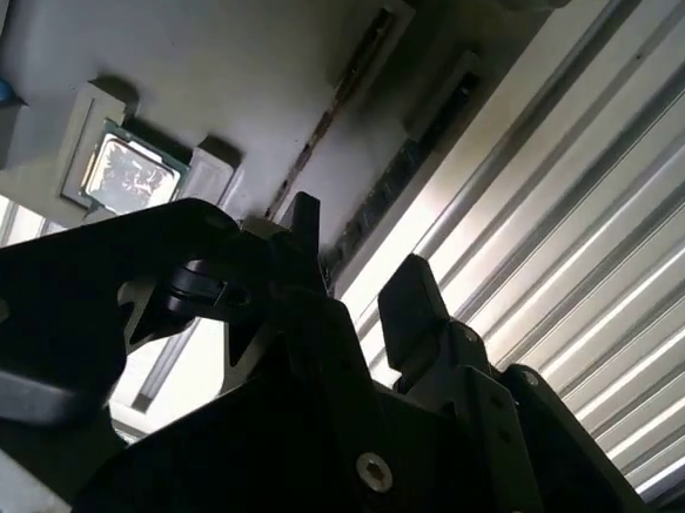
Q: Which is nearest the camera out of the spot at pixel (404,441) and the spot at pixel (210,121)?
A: the spot at pixel (404,441)
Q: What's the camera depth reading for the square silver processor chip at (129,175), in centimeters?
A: 20.8 centimetres
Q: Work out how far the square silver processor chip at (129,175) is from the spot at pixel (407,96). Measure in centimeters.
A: 12.8 centimetres
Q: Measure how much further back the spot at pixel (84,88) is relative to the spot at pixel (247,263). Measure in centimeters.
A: 9.3 centimetres
